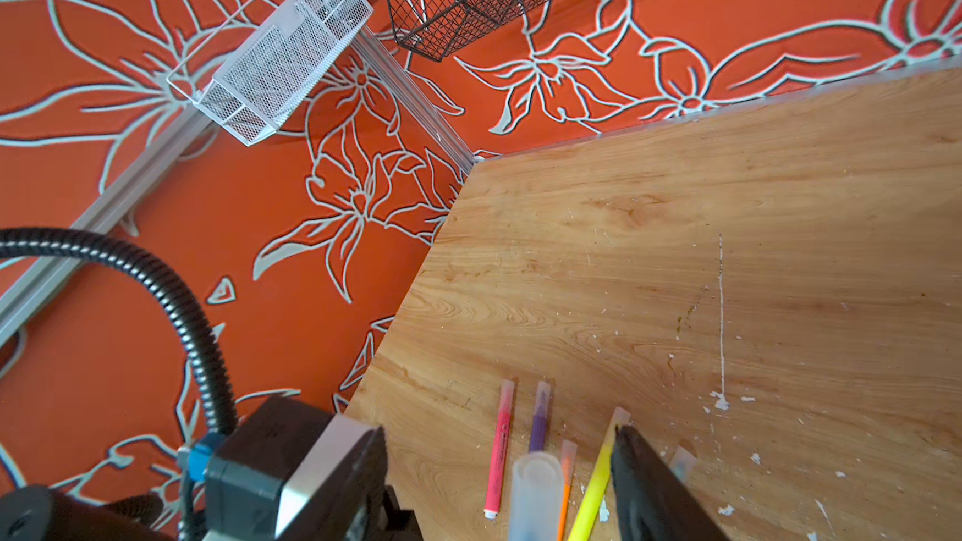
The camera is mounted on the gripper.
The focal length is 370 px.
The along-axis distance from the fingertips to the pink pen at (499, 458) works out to 21 centimetres.
